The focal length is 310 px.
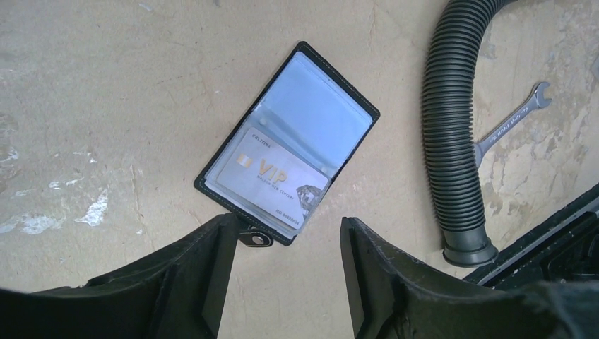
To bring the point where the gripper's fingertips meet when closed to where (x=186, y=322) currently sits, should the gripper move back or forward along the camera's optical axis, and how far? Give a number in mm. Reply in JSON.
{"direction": "back", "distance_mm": 64}

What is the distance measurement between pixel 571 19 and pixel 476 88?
0.187 m

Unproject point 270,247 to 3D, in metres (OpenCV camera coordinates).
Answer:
(-0.030, 0.071, 0.284)

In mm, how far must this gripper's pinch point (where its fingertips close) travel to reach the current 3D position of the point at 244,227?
131

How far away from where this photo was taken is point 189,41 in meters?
0.243

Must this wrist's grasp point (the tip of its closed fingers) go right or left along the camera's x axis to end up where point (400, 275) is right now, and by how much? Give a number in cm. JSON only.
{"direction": "right", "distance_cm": 3.2}

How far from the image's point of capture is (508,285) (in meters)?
0.398

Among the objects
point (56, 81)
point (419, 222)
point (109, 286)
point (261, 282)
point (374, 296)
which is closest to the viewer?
point (109, 286)

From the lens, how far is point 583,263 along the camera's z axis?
0.427 m

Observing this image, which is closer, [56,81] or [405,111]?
[56,81]

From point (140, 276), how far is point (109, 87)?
0.675 feet

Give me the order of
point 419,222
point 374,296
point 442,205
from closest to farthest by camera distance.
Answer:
1. point 374,296
2. point 442,205
3. point 419,222

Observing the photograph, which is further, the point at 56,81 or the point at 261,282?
the point at 261,282

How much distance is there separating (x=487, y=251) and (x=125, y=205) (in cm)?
34.7

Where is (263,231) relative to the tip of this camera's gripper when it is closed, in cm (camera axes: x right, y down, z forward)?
(-2.8, 2.9, 12.4)

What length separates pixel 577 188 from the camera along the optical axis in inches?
17.18

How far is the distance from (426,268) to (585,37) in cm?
51.7

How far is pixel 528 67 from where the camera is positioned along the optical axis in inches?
14.79

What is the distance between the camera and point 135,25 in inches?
9.00

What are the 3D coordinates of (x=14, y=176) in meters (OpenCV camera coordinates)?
(-0.203, 0.004, 0.212)

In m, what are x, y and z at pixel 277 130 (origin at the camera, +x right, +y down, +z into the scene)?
(-0.023, -0.035, 0.266)

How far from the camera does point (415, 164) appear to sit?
33.1 cm

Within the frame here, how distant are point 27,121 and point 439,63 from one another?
1.135 feet

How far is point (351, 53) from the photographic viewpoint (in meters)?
0.292

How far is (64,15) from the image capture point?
8.39 inches

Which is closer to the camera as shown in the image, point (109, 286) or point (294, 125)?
point (109, 286)

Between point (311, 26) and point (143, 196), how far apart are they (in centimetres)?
20.6
